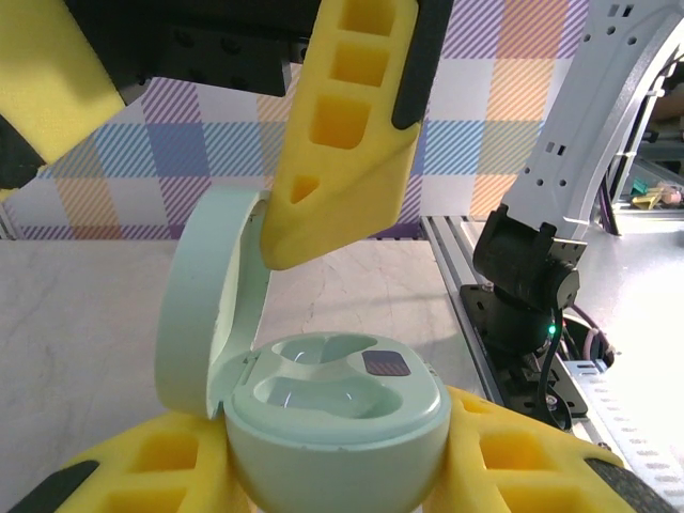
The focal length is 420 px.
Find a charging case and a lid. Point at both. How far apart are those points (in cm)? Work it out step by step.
Charging case: pixel (338, 416), depth: about 6.6 cm
Lid: pixel (212, 305), depth: about 6.6 cm
Offset across the image: about 2.6 cm
Depth offset = 6.6 - 6.6 = 0.0 cm
Straight-line distance = sqrt(offset across the image^2 + depth offset^2) = sqrt(2.6^2 + 0.0^2) = 2.6 cm
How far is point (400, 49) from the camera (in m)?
0.08
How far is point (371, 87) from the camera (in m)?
0.08
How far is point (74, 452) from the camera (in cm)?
34.8
